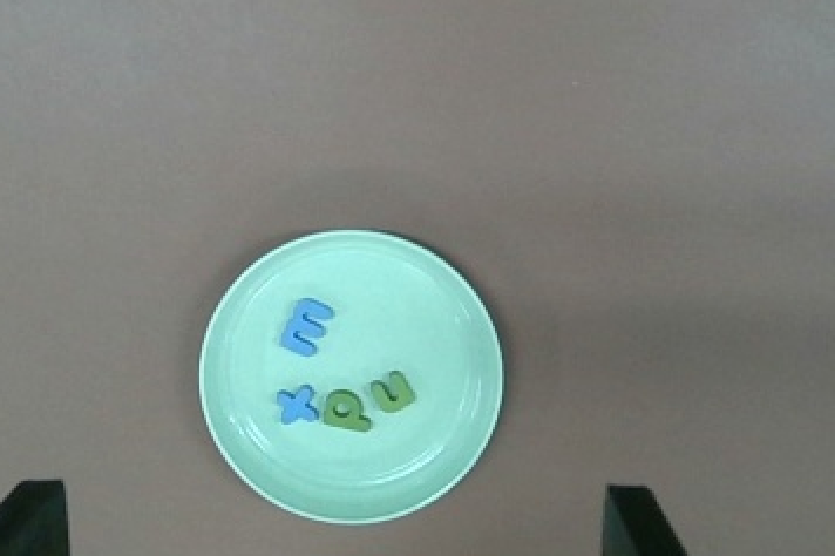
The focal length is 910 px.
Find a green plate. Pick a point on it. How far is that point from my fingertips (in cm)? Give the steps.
Where the fingertips would meet: at (335, 536), depth ~ 16.4 cm
Green plate: at (350, 381), depth ~ 61.9 cm
Ahead = object depth - fingertip depth = 61.9 - 16.4 = 45.5 cm
Right of the fingertips ~ -1.8 cm
Down from the fingertips ~ 6.6 cm
Straight-line distance = sqrt(ahead**2 + right**2 + down**2) = sqrt(45.5**2 + (-1.8)**2 + 6.6**2) = 46.0 cm
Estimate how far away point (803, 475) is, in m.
0.633
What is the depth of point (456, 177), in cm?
60.9
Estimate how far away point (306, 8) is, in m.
0.596
